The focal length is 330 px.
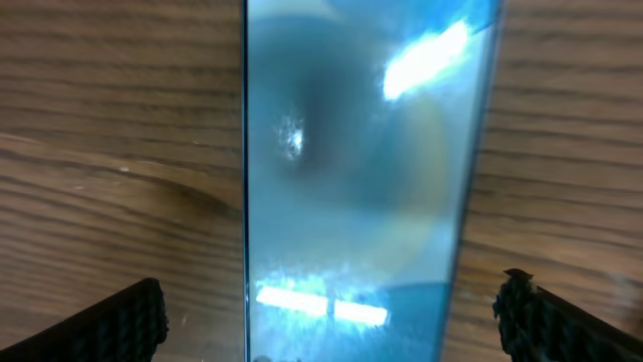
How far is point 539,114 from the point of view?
109mm

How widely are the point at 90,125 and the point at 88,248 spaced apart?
49 millimetres

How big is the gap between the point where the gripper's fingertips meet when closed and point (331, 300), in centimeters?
2.6

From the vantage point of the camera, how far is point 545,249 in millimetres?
121

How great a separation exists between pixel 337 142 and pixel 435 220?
0.04 m

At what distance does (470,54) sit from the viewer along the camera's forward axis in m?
0.10

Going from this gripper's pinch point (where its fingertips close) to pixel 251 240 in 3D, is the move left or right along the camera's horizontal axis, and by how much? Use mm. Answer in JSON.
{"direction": "left", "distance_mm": 24}

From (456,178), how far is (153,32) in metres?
0.11

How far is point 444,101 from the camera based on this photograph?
10.1cm

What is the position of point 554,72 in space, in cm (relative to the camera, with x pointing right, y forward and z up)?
(7.6, 10.6, 3.6)

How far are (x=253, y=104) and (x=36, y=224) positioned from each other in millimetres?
100

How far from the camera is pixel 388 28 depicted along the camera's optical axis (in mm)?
96

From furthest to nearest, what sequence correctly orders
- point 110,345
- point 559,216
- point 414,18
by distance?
1. point 559,216
2. point 414,18
3. point 110,345

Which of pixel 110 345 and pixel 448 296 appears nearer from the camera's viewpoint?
pixel 110 345

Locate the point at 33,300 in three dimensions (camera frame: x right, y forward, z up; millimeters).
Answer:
(-119, 133, -49)

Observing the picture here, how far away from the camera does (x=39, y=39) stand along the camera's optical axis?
0.354 ft

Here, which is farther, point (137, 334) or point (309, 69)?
point (309, 69)

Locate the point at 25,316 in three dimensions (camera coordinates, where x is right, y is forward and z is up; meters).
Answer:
(-0.124, 0.135, -0.056)

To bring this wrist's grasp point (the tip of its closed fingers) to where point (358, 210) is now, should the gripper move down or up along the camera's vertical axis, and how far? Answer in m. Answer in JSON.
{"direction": "up", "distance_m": 0.024}

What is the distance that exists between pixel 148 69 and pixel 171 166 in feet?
0.11

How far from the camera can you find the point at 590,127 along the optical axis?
0.11m

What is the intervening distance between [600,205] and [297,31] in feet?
0.40

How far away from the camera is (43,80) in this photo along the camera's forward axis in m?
0.11

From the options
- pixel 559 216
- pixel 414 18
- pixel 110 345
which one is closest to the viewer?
pixel 110 345

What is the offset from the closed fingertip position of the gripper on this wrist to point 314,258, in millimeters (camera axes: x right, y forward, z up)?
(-2, 20, 6)

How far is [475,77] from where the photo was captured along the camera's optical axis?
0.10 m
